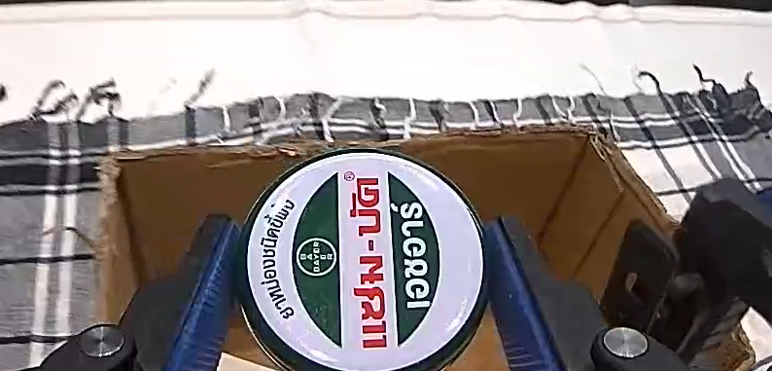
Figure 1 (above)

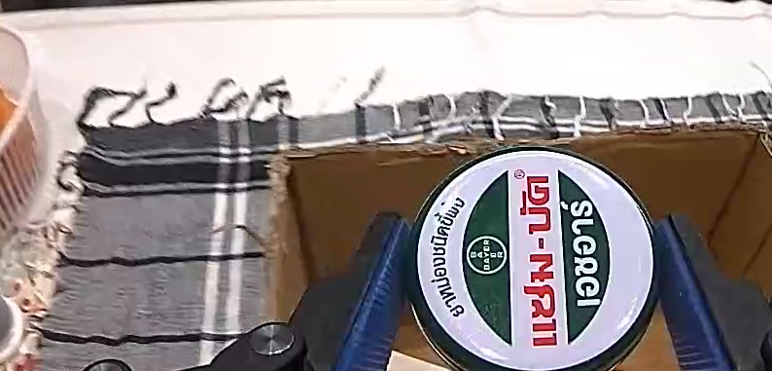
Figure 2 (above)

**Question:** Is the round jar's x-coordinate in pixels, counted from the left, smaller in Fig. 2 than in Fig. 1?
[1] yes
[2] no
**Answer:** 2

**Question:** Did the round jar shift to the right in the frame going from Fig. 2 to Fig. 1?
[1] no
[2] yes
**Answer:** 1

